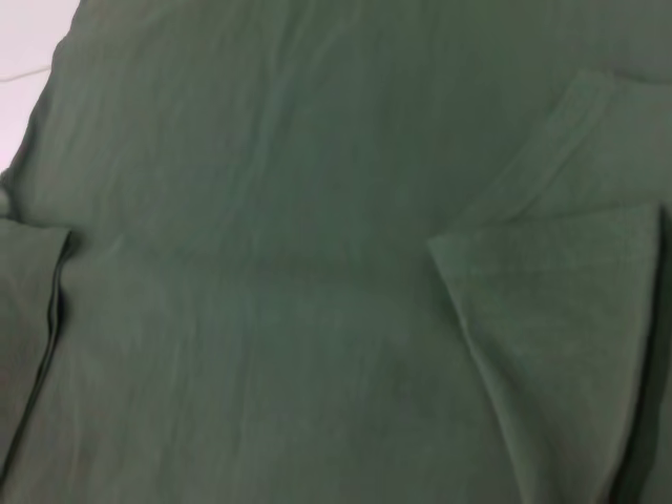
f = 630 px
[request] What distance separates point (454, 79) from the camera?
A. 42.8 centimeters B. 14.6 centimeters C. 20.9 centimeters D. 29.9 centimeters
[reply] D
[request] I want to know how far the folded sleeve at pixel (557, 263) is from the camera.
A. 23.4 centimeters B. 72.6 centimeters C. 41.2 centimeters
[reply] A
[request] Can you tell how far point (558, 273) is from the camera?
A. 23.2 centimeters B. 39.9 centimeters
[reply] A
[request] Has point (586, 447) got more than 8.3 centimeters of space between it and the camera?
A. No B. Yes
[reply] B
